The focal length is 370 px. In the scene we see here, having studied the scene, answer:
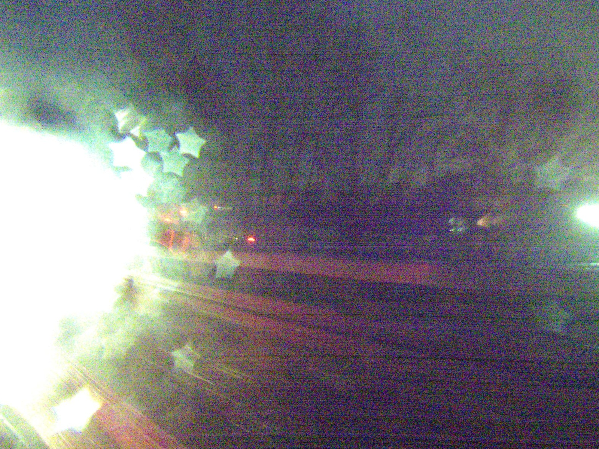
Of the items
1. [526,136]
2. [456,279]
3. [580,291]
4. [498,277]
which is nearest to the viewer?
[526,136]

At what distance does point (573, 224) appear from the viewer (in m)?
14.6

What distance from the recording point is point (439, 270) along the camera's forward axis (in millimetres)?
37872

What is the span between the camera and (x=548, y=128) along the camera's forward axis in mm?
13190

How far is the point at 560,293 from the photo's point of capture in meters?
23.0

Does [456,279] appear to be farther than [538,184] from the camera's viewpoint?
Yes

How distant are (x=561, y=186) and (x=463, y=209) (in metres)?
12.6

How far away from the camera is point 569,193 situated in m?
13.8

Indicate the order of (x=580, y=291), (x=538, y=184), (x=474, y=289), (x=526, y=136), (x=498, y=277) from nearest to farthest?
(x=538, y=184), (x=526, y=136), (x=474, y=289), (x=580, y=291), (x=498, y=277)

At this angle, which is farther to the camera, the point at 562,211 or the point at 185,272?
the point at 185,272

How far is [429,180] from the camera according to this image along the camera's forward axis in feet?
59.5

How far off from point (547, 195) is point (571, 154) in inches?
134

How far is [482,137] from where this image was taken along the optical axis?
13.9m

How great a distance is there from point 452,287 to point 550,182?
10.5 meters

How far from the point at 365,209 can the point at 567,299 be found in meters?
11.8

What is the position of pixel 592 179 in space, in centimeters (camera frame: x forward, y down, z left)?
(1354, -159, -1066)

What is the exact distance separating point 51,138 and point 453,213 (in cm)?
2647

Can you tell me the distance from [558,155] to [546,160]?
2.19 ft

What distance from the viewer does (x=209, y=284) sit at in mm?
13670

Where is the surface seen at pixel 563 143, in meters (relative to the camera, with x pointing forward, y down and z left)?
(13.36, -2.83, -9.49)

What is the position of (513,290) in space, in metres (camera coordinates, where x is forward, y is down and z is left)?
(23.39, 4.01, -13.43)

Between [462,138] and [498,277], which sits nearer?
[462,138]

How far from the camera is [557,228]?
14.5 m
